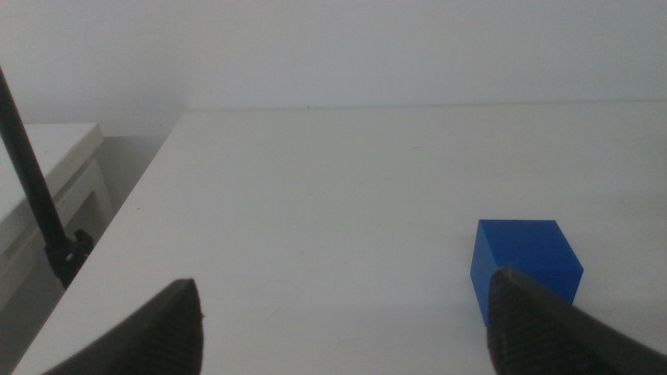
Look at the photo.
For someone opposite the camera, to bring the black rod @ (15, 135) closer to the blue cube @ (524, 245), should I say move it to your left or right?
Answer:
Left.
Where would the black rod @ (15, 135) land, bottom or top, once the image is given a quarter-turn clockwise?
Answer:
Top.
Should the gripper head right in the camera's view if it wants to get sideways closer to the blue cube @ (524, 245)?
Answer:
Yes.
Suppose the image is a map with north at the top. Is the black rod @ (15, 135) north of the blue cube @ (524, 245)?
Answer:
Yes.
If you crop this photo a little at a time from the top edge, which of the blue cube @ (524, 245) or the black rod @ (15, 135) gets cut off first?
Answer:
The black rod.
